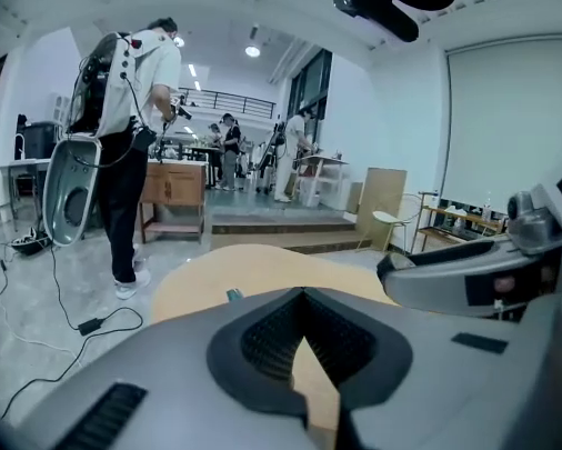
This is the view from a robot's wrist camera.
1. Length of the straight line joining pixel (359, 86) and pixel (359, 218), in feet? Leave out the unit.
7.2
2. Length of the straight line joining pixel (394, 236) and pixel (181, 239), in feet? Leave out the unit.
7.8
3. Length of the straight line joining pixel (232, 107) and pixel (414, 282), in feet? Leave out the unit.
21.8
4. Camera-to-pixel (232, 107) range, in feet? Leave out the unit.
16.4
